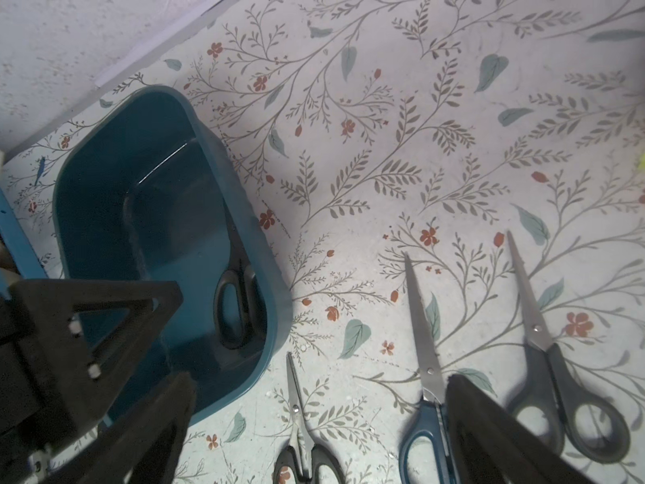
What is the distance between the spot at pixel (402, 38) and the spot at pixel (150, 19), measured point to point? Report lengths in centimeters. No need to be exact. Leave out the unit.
31
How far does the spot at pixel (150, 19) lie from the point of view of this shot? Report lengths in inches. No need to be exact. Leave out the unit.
13
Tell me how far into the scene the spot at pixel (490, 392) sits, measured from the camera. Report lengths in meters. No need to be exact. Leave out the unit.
0.19
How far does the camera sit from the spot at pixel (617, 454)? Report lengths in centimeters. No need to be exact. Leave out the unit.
17
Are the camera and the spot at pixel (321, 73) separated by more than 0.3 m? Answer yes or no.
no
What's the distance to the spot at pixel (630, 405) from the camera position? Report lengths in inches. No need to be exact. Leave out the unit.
7
